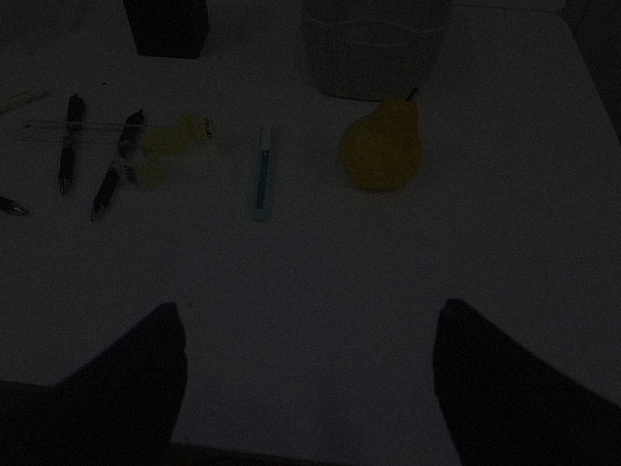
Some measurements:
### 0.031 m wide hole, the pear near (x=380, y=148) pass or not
No

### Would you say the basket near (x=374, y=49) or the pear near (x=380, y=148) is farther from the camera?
basket

